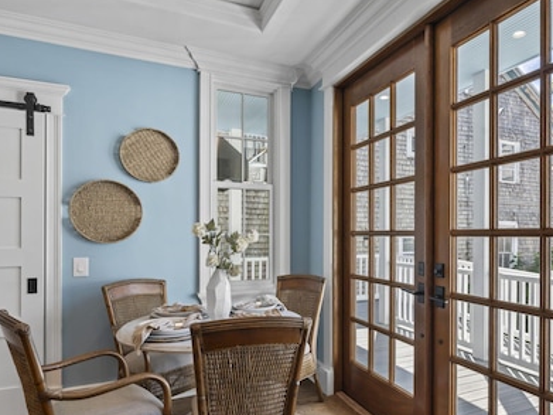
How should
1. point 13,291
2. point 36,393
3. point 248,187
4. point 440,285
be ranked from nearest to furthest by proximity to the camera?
1. point 36,393
2. point 440,285
3. point 13,291
4. point 248,187

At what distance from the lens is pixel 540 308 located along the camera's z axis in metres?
1.51

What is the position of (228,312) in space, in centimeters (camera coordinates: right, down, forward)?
(-25, 58, 241)

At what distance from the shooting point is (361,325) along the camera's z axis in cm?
294

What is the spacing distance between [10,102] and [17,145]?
10.3 inches

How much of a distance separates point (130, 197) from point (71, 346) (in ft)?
3.53

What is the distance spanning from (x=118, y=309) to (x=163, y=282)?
1.10 ft

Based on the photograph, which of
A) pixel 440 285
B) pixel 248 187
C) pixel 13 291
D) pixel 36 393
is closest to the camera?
pixel 36 393

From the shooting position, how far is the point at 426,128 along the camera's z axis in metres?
2.21

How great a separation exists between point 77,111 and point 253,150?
1.26m

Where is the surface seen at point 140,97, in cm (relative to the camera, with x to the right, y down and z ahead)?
(-94, -78, 337)

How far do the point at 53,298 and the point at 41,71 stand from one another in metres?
1.48

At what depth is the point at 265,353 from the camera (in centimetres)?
162

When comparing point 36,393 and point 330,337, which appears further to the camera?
point 330,337

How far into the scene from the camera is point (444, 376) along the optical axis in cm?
203

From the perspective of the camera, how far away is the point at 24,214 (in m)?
3.06

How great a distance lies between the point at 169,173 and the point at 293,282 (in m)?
1.22

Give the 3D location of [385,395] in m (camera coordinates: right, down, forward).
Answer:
(0.68, 1.18, 2.56)

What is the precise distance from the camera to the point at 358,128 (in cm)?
310

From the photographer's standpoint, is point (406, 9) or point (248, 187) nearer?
point (406, 9)

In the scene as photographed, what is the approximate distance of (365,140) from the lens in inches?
116

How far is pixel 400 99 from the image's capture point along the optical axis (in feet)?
8.46

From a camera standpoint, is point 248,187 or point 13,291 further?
point 248,187
